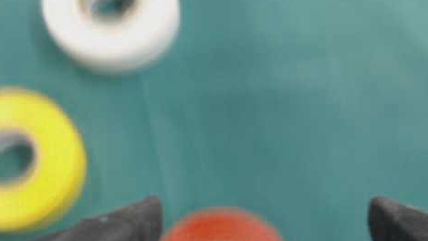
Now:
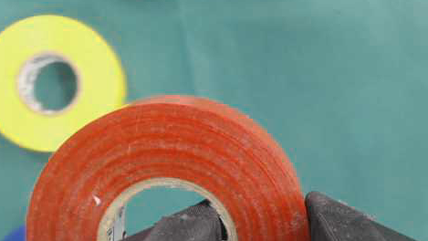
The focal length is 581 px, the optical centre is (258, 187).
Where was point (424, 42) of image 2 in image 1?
[390, 105]
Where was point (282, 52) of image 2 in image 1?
[247, 123]
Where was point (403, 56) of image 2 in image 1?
[370, 120]
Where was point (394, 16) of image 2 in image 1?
[357, 83]
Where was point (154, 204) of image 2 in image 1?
out of view
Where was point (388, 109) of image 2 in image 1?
[361, 172]
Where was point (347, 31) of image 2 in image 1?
[311, 100]
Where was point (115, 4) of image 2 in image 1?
[78, 87]
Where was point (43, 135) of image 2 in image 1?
out of view
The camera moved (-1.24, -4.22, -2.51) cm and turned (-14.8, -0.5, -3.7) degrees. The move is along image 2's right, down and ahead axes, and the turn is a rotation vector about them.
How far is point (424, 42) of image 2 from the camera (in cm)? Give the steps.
In image 1: (390, 105)
Lens distortion: small
Corrected for the turn = (390, 105) rotated by (14.8, 0.5, 3.7) degrees = (416, -48)
Disparity in y = -48 - 42 = -90 px
Pixels from centre = -48 - 187 = -235 px
Depth = (focal length × move down - pixels from centre × move ahead) / disparity = (581 × (-4.22) - (-235) × (-2.51)) / (-90) = (-2451.82 - 589.85) / (-90) = -3041.67 / (-90) = 33.8 cm
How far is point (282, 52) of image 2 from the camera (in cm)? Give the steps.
In image 1: (247, 123)
Lens distortion: small
Corrected for the turn = (247, 123) rotated by (14.8, 0.5, 3.7) degrees = (261, -37)
Disparity in y = -37 - 52 = -89 px
Pixels from centre = -37 - 187 = -224 px
Depth = (focal length × move down - pixels from centre × move ahead) / disparity = (581 × (-4.22) - (-224) × (-2.51)) / (-89) = (-2451.82 - 562.24) / (-89) = -3014.06 / (-89) = 33.9 cm
